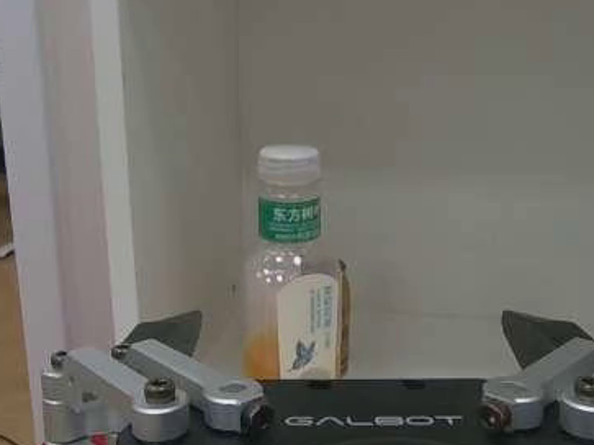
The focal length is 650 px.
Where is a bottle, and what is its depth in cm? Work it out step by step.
Pixel: (293, 288)
Endpoints: (247, 262), (337, 262)
Size in the image = 337 - 247 = 90 px
Physical size: about 5.9 cm
Depth = focal length * physical size / size in the image = 650 * 5.9 / 90 = 42.6 cm
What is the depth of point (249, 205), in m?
0.64
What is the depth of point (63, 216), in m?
0.69
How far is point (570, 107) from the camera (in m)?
0.57
